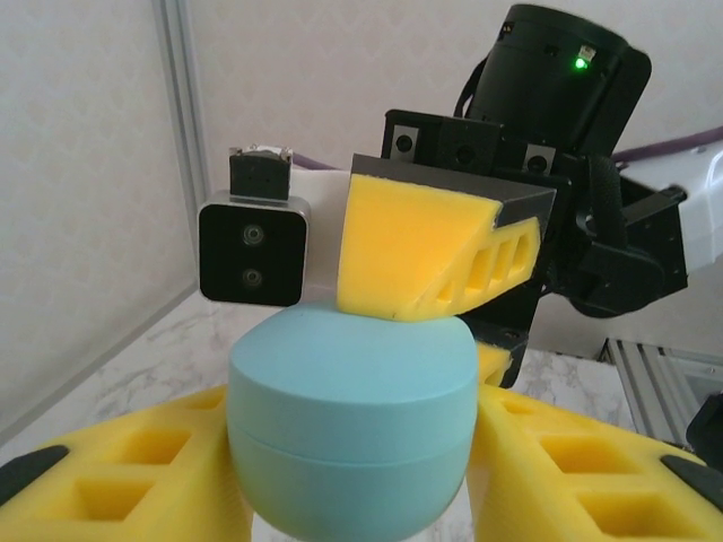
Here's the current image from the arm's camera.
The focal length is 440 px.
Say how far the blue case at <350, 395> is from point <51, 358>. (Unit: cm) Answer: 67.3
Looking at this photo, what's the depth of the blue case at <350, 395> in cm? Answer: 5.5
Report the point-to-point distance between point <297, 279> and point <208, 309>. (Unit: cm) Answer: 62.3
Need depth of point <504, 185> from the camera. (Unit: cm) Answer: 10.9
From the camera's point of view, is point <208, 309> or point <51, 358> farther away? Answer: point <208, 309>
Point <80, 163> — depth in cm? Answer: 56.9
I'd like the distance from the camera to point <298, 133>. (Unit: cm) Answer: 70.8
